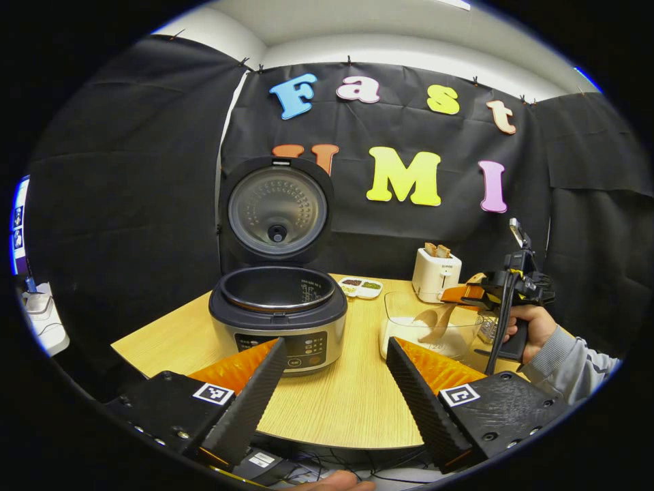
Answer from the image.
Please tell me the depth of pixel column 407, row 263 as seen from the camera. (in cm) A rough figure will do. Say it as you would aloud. Ninety-two centimetres
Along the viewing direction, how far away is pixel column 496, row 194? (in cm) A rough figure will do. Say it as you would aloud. Seventy-five centimetres
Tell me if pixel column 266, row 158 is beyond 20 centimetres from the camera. Yes
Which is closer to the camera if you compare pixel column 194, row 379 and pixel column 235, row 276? Pixel column 194, row 379
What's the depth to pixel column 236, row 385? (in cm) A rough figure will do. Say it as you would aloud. Eight centimetres
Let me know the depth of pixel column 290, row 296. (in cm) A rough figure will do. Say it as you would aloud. Forty-four centimetres
